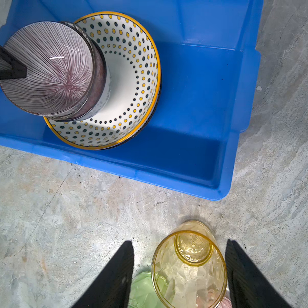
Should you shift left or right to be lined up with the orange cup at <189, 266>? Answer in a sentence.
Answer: Compared with the jaws, the orange cup at <189, 266> is off to the right.
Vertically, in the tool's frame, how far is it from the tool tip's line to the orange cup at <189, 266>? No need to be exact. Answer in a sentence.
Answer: To bring the jaws onto the orange cup at <189, 266> vertically in the wrist view, the gripper should travel 186 millimetres down.
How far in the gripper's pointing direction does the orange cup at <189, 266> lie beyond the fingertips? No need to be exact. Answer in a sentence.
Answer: The approach-axis offset between the TCP and the orange cup at <189, 266> is 106 millimetres.
